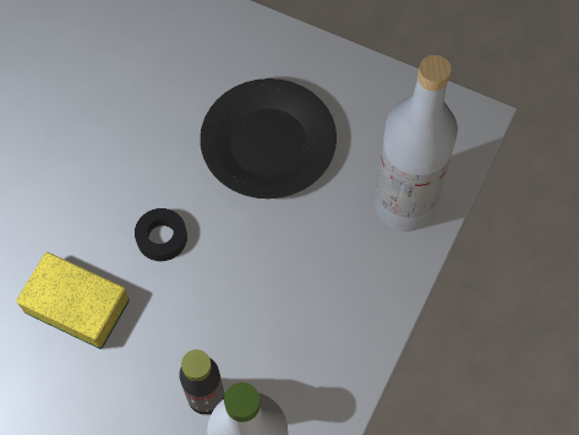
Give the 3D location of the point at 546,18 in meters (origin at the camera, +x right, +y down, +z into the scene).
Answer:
(0.517, -0.399, 2.102)

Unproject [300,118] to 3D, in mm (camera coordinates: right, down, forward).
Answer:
(14, -125, 1313)

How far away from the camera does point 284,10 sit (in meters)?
2.115

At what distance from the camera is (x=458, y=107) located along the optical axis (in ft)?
4.349

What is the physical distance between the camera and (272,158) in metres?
1.292

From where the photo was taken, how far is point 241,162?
129.0 cm

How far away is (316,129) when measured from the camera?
1301 millimetres

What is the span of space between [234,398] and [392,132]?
1.192ft

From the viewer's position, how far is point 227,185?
126.3 centimetres

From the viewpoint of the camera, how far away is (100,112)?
4.349ft

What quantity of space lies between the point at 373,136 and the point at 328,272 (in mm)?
193

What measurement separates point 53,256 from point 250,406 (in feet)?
1.415

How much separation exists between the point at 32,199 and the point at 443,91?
54.4 centimetres

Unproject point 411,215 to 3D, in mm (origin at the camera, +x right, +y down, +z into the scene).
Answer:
(143, -3, 1211)

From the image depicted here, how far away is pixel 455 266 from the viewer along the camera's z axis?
6.170 ft

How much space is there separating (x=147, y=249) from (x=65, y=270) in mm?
99

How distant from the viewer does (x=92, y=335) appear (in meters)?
1.159
